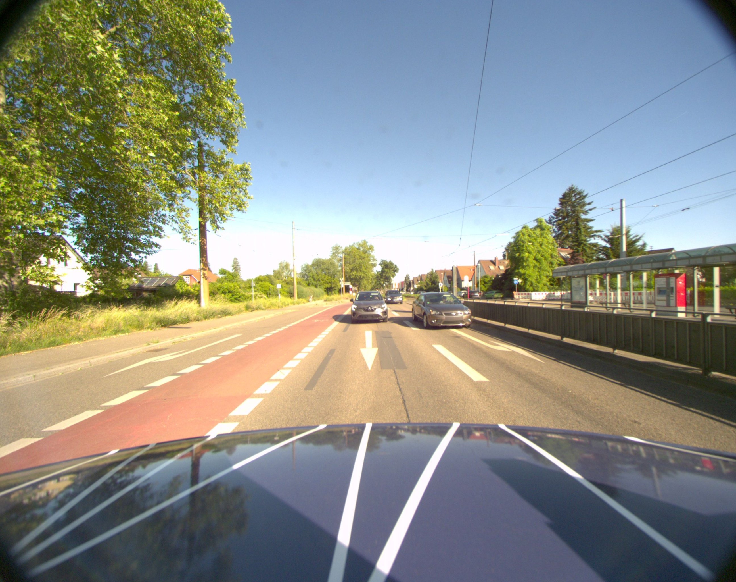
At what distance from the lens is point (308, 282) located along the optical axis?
195 feet

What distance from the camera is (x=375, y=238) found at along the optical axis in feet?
110

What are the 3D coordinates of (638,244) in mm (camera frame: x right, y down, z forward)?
(47636, -8700, 45817)

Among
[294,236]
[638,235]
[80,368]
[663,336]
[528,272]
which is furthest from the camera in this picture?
[638,235]

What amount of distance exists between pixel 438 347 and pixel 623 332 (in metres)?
3.95

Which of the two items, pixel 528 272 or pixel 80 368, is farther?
pixel 528 272

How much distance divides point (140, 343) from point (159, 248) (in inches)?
277

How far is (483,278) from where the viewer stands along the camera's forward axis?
60328mm

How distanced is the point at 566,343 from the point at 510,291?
142 feet

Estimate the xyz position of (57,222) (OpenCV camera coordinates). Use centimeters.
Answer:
(-881, -200, 730)

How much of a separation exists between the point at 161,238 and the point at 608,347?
15.9 m

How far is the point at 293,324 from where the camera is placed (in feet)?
44.9

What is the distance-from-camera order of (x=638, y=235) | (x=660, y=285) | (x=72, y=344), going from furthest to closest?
(x=638, y=235), (x=660, y=285), (x=72, y=344)

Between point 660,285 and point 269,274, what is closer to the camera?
point 660,285

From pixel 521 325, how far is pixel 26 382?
12.3 metres

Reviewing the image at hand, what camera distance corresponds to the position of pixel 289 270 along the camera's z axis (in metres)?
76.8

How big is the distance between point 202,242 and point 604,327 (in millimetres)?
19478

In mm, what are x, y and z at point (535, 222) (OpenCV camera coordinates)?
(27350, -11834, 42659)

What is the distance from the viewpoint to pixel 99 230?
39.5ft

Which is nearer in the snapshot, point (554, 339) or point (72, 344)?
point (554, 339)

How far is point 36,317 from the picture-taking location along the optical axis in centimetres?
911

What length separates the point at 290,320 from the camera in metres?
15.6

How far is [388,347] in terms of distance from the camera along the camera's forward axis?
7.67 meters
